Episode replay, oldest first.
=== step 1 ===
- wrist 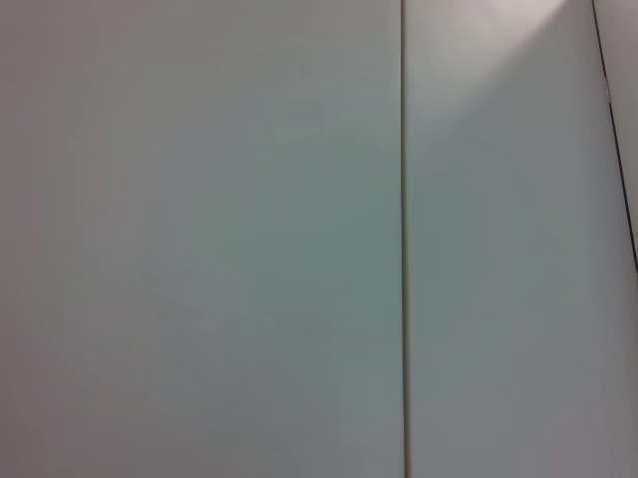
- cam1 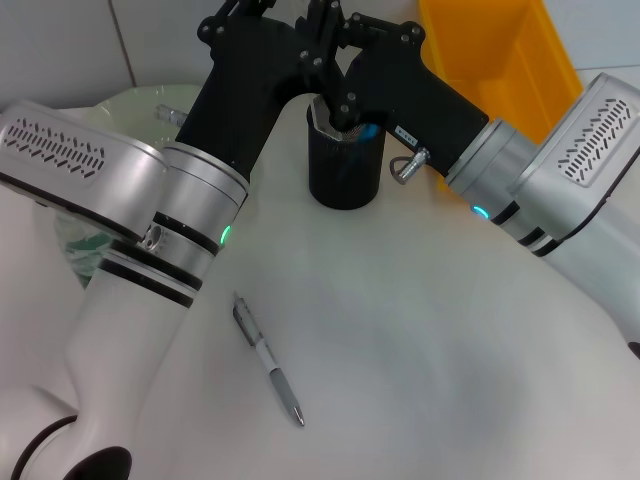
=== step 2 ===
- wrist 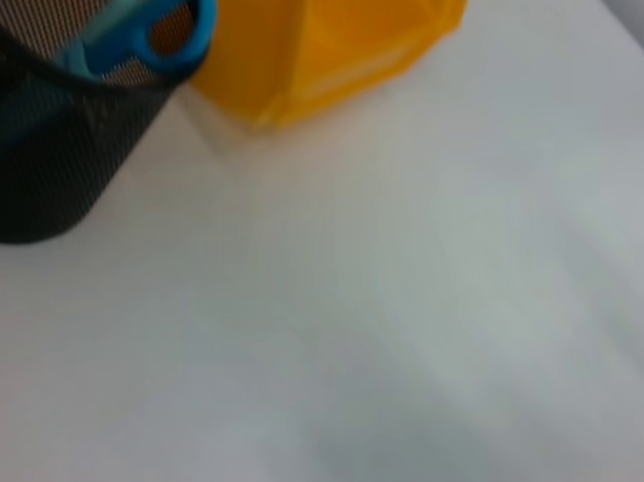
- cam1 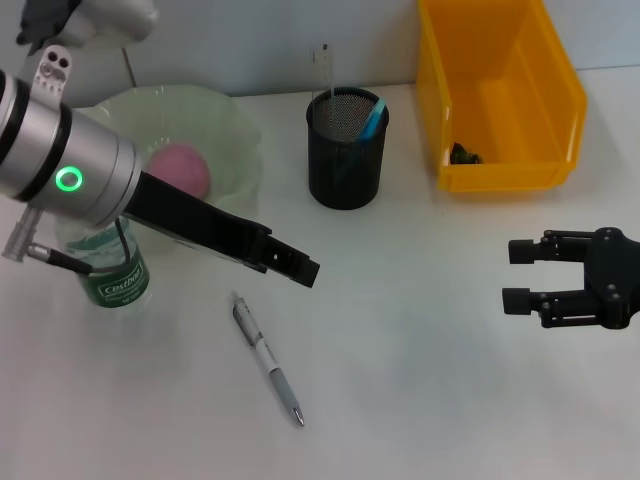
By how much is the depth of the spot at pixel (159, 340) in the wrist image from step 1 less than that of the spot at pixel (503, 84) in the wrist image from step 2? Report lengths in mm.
180 millimeters

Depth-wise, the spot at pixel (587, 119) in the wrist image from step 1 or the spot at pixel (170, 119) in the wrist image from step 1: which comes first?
the spot at pixel (170, 119) in the wrist image from step 1

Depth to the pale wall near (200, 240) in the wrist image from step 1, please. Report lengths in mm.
438 millimeters

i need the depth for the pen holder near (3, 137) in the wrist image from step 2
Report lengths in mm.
279 millimeters

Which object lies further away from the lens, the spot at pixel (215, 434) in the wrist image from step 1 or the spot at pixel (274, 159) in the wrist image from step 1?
the spot at pixel (274, 159) in the wrist image from step 1

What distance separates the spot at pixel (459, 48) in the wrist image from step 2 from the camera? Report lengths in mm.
575 millimeters

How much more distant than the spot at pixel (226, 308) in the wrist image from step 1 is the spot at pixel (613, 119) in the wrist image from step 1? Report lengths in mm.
402 millimeters

